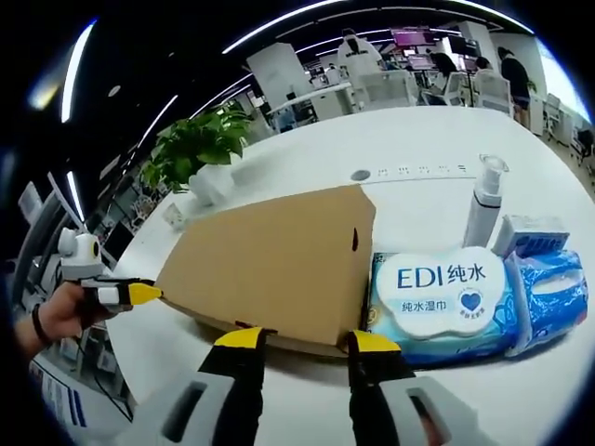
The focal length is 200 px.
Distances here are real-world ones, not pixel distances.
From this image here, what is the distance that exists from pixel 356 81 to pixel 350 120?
189.9 cm

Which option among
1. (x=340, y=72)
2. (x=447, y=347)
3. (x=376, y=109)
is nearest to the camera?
(x=447, y=347)

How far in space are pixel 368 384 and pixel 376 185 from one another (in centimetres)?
32.8

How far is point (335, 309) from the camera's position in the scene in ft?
0.353

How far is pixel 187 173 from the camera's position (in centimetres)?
40.6

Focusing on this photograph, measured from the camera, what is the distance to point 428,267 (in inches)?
5.13

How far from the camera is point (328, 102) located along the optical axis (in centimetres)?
239.5

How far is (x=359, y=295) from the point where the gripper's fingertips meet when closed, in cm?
3.1

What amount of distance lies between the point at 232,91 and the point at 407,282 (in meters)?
6.251

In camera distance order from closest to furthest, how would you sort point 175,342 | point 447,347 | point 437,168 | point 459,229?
1. point 447,347
2. point 459,229
3. point 175,342
4. point 437,168

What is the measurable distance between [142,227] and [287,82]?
188.16 inches

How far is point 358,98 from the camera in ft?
6.158

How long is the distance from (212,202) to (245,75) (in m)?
5.641

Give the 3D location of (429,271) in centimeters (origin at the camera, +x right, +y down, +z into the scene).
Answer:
(9.3, 2.5, 12.7)

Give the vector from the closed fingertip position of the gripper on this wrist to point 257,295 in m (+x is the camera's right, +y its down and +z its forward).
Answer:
(-0.046, -0.014, 0.008)

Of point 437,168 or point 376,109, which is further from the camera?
point 376,109

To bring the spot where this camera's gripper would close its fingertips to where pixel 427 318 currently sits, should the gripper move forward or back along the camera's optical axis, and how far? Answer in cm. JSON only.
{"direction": "back", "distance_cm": 2.1}

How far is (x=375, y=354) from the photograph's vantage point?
0.077 meters

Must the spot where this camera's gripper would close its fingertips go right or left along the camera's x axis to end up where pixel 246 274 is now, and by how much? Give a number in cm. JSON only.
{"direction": "left", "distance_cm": 6.0}

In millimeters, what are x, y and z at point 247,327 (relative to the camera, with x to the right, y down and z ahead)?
(-40, 61, 122)

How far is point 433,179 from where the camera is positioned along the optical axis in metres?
0.282

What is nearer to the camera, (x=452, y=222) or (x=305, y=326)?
(x=305, y=326)

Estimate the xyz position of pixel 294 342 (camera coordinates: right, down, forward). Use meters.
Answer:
(-0.008, 0.066, 0.113)

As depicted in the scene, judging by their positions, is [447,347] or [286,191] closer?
[447,347]

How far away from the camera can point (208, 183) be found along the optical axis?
53.1 centimetres

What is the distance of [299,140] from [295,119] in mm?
3644

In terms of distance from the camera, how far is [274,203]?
200 millimetres
